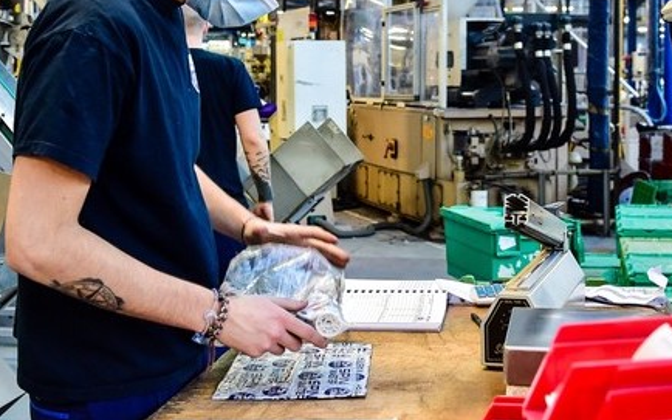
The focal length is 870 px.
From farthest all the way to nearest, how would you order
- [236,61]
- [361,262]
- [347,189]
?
[347,189] > [361,262] > [236,61]

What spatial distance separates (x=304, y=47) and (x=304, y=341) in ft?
18.1

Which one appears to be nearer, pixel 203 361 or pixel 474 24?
pixel 203 361

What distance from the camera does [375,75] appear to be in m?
8.56

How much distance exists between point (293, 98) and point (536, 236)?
5283 mm

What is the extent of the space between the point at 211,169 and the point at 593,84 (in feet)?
16.6

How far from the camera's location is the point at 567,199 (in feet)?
23.7

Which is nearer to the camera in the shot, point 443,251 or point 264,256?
point 264,256

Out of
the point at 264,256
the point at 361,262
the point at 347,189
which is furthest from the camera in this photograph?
the point at 347,189

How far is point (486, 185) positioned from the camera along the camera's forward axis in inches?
273

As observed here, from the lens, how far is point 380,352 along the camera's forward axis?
190cm

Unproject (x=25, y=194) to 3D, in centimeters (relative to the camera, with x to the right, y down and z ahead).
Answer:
(-46, -2, 129)

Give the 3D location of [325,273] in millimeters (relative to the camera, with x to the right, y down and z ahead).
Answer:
(-21, 131, 1835)

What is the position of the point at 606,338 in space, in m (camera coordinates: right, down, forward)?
(0.34, 0.16, 1.09)

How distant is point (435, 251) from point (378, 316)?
4742 mm

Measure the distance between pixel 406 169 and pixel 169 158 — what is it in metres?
6.16

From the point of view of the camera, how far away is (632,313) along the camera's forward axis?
6.75ft

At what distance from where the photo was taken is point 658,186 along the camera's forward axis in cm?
591

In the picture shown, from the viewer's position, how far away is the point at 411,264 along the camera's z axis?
6.44m

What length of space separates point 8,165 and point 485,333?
2.34m

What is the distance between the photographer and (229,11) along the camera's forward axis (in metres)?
1.67

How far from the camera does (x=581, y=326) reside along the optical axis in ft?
3.60

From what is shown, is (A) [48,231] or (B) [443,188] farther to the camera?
(B) [443,188]
